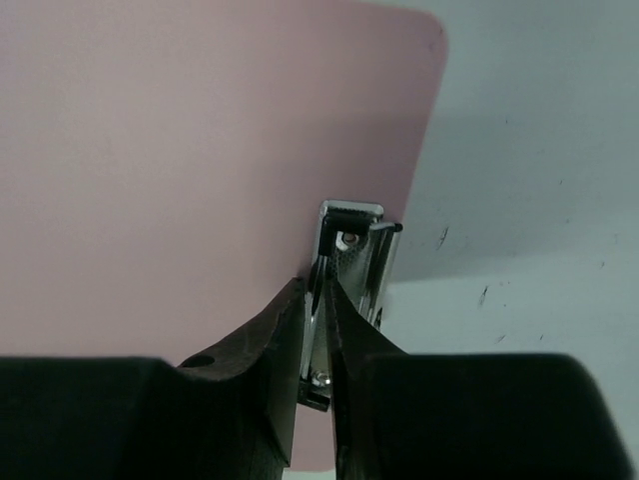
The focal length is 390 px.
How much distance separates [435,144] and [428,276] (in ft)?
0.174

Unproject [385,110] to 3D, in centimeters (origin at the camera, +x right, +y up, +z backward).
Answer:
(1.8, 3.9, -11.9)

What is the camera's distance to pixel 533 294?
0.539 ft

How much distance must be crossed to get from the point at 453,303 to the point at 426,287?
0.016m

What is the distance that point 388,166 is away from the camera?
0.129 metres

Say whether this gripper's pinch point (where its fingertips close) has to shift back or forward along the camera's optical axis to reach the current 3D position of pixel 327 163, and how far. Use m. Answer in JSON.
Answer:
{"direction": "back", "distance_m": 0.023}

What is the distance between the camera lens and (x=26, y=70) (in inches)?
4.15

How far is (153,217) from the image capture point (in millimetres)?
131

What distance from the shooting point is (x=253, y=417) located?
0.200 feet

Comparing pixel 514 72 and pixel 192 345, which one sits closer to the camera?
pixel 514 72

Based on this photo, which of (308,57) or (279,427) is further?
(308,57)

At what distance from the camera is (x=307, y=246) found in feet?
0.465

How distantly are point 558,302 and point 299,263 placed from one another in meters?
0.114

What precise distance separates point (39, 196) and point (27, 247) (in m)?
0.022

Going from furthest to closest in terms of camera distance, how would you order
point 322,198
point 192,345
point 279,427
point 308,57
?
point 192,345 → point 322,198 → point 308,57 → point 279,427

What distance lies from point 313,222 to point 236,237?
0.027 metres

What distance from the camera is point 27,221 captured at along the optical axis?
12.8 cm

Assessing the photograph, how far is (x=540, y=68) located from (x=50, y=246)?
0.554 feet

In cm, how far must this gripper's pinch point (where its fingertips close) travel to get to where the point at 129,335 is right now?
7.7

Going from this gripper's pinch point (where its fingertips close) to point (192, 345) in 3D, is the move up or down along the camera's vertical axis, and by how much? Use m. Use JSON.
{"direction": "down", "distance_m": 0.026}

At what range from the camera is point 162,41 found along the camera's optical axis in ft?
0.343

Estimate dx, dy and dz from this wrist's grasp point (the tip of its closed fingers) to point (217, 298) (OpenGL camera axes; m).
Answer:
(-0.037, -0.005, -0.001)

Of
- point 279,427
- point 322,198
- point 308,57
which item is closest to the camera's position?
point 279,427

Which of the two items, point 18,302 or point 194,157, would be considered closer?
point 194,157

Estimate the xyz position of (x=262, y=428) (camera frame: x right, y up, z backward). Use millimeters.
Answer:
(-12, -34, -69)

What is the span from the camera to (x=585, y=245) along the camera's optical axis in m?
0.153

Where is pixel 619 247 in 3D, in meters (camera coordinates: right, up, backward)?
(0.117, -0.004, -0.156)
